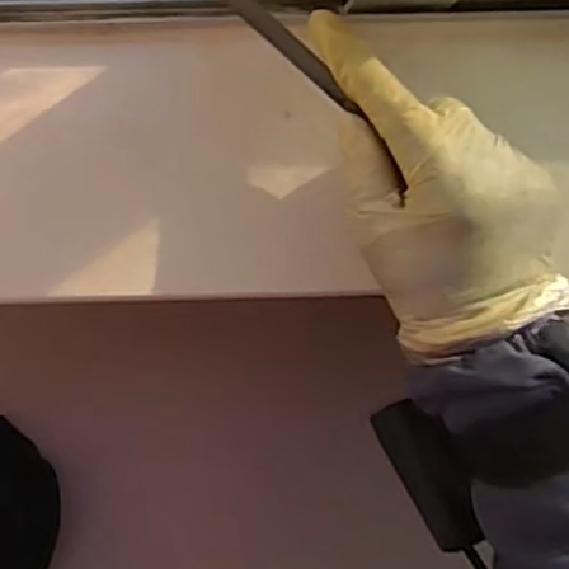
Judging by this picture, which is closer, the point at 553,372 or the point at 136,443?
the point at 553,372

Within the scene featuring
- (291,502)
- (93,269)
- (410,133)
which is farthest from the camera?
(291,502)

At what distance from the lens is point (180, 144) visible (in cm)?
39.2

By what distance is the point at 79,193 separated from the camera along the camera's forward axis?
0.391 m

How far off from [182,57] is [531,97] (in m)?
0.174

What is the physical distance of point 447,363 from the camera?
38.1 cm

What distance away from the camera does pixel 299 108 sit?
40.9 cm

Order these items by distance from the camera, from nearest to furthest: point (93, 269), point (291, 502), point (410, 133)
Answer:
1. point (410, 133)
2. point (93, 269)
3. point (291, 502)

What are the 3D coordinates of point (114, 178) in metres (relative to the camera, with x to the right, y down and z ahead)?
(-0.083, -0.052, 0.392)

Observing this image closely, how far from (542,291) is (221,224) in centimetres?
14.3

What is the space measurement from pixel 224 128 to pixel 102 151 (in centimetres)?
6.1

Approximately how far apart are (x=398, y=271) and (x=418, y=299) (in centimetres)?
1.5

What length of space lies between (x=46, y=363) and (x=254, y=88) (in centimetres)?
36.3

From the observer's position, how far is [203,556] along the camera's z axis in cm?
67.8

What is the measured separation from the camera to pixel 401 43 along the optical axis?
423 millimetres

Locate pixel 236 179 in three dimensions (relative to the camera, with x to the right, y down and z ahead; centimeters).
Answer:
(-2.4, -5.2, 39.9)

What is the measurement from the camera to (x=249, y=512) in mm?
671

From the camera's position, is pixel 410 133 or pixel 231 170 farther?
pixel 231 170

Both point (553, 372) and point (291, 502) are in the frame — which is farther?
point (291, 502)

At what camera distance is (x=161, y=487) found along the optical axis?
68.4 cm

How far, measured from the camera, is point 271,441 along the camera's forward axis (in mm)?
665

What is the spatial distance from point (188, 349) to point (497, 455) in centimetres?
34.5

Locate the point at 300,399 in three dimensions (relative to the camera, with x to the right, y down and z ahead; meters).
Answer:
(0.009, 0.086, 0.653)
